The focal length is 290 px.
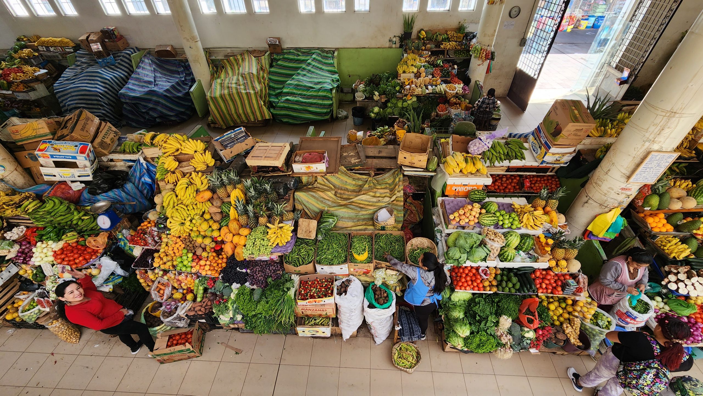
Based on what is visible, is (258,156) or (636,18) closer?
(258,156)

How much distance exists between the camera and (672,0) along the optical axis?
18.6 ft

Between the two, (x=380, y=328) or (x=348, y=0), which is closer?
(x=380, y=328)

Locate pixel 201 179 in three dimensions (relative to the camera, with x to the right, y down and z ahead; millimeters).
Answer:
(-2126, -257, 4070)

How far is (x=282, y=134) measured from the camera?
808 centimetres

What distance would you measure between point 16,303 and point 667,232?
9.34 metres

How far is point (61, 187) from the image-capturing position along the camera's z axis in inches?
170

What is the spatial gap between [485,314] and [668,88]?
3.11m

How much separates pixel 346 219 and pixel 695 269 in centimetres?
472

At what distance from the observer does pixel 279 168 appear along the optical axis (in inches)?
161

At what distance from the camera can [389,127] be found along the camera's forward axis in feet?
22.2

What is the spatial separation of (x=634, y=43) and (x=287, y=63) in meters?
8.50

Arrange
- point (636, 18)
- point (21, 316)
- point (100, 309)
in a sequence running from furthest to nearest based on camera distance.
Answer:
point (636, 18) → point (21, 316) → point (100, 309)

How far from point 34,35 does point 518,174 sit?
13.5 meters

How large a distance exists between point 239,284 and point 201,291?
613 mm

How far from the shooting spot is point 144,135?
4797 millimetres

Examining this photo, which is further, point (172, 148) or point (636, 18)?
point (636, 18)

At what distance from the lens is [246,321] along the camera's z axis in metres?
3.98

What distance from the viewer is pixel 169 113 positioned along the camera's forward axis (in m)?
8.01

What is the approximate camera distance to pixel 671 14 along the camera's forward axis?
565 cm

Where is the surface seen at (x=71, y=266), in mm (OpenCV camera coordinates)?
(-4003, 985, 4098)

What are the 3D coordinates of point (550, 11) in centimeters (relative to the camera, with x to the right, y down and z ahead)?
(522, -490, 753)

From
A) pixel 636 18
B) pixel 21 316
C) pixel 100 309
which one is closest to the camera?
pixel 100 309
